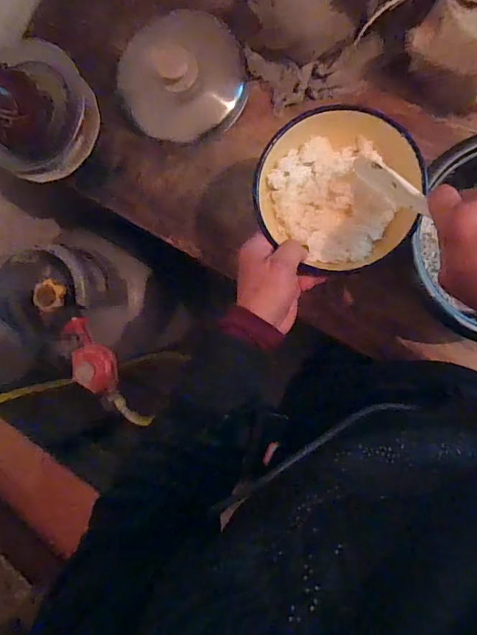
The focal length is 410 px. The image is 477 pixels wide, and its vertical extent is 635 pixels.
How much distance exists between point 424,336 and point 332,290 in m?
0.139

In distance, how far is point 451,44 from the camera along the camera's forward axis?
0.449 meters

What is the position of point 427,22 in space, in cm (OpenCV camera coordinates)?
(22.4, -35.0, 45.5)

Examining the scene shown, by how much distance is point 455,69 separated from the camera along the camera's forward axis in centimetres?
46.0

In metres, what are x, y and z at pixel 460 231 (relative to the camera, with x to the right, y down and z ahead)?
(0.160, -0.062, 0.282)

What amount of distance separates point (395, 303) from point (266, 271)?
251mm

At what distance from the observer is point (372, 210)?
0.434 meters

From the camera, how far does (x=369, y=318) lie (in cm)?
56.4

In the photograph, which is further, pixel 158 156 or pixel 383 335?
pixel 158 156

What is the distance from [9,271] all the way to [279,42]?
63.2 centimetres

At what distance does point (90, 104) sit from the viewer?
2.049ft

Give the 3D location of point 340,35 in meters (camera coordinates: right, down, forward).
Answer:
(0.130, -0.361, 0.497)

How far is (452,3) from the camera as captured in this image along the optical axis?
436 millimetres

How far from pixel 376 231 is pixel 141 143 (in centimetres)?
40.7

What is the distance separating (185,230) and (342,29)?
33.9cm

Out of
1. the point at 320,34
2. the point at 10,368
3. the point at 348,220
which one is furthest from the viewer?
the point at 10,368

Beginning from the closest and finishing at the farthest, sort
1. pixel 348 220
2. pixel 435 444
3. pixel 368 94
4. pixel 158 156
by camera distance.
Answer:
pixel 435 444
pixel 348 220
pixel 368 94
pixel 158 156

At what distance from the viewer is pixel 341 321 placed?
568 mm

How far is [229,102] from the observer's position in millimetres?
615

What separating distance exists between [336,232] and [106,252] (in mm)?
536

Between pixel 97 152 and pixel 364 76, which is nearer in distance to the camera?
pixel 364 76

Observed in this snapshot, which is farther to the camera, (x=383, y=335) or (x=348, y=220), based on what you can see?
(x=383, y=335)

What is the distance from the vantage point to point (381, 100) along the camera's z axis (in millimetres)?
551
